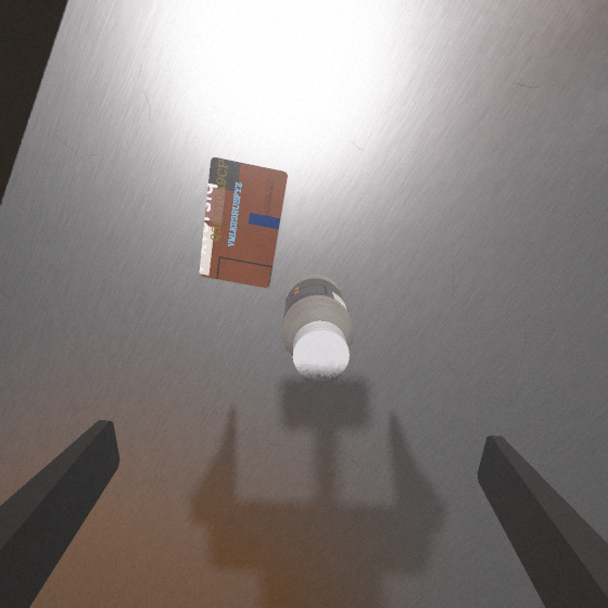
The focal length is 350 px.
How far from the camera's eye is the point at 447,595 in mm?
387

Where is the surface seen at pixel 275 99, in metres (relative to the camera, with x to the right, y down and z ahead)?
(-0.019, -0.135, 0.234)

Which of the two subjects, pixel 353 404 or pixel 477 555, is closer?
pixel 353 404

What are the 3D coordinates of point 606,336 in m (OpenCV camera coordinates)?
(0.249, 0.026, 0.291)

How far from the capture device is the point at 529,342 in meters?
0.292

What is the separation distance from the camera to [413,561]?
1.214 feet

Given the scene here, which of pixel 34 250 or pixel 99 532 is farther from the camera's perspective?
pixel 99 532

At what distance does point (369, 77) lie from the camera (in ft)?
0.756

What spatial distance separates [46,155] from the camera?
0.242m

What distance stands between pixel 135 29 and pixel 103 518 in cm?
41.1

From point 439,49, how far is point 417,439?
0.302 meters

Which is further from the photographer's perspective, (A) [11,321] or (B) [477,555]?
(B) [477,555]

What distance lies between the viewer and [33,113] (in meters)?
0.234

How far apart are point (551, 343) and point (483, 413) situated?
0.266ft

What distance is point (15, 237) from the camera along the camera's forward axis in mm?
259

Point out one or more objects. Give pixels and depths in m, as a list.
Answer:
- bottle (317, 327): 0.186 m
- card (241, 222): 0.257 m

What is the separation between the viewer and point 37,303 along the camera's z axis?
27.5 centimetres

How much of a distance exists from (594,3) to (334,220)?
20.6cm
